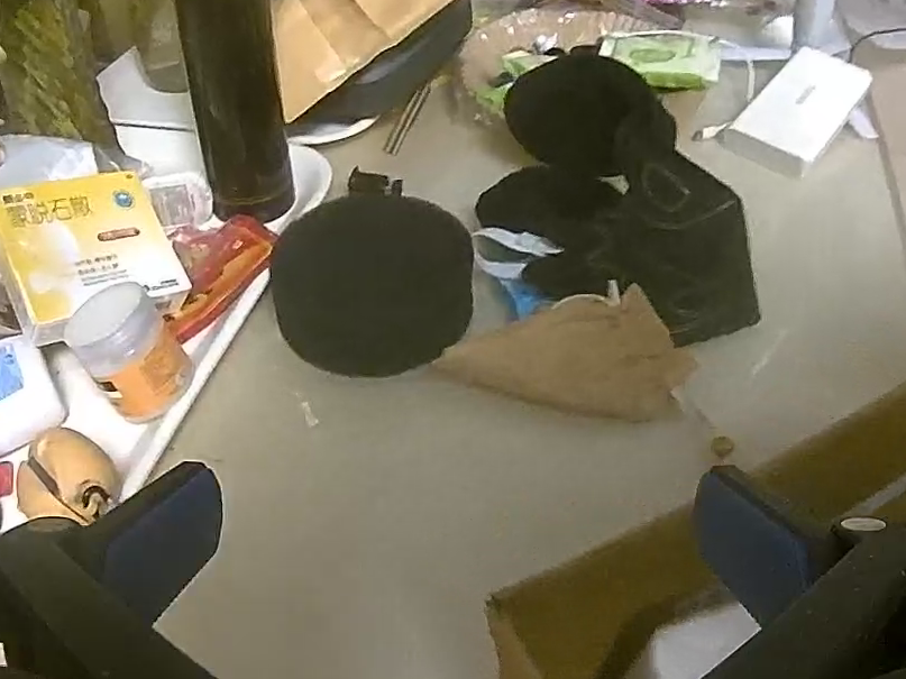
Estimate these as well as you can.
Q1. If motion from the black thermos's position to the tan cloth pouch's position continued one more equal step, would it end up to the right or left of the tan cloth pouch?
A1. Right.

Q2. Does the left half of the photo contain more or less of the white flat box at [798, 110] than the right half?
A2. Less.

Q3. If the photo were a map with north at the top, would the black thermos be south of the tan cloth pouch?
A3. No.

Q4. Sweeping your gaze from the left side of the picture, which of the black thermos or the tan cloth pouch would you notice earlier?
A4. The black thermos.

